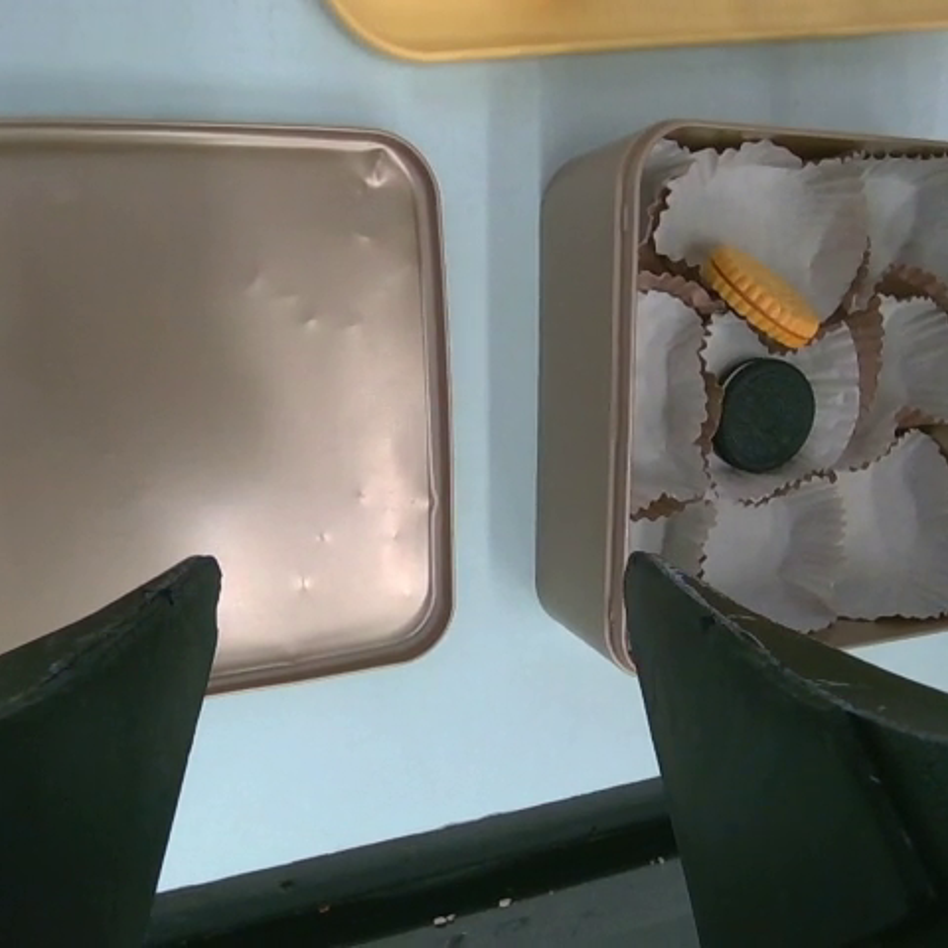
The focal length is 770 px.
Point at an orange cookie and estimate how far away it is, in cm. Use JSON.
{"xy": [759, 297], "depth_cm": 27.0}
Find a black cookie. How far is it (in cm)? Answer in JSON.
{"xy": [765, 415], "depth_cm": 30.8}
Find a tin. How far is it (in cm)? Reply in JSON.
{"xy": [581, 395], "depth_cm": 26.2}
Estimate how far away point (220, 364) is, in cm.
25.3
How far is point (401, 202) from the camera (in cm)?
26.1
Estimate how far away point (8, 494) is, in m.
0.240
